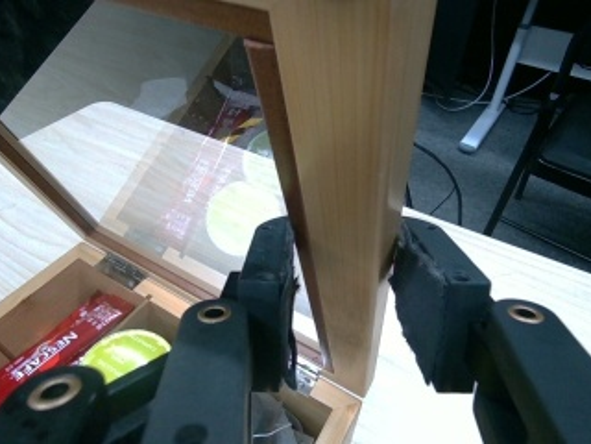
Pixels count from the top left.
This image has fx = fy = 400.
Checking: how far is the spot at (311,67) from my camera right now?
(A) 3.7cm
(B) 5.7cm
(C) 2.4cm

(B)

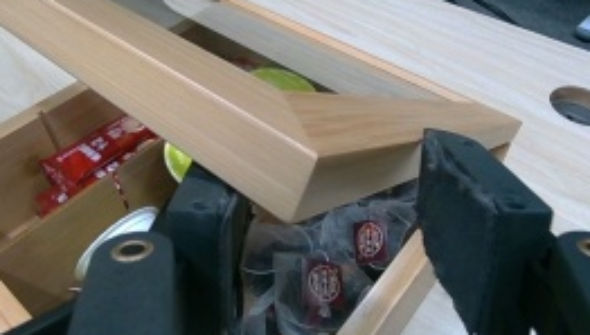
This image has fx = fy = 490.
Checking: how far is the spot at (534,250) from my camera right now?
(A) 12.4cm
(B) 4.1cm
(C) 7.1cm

(C)

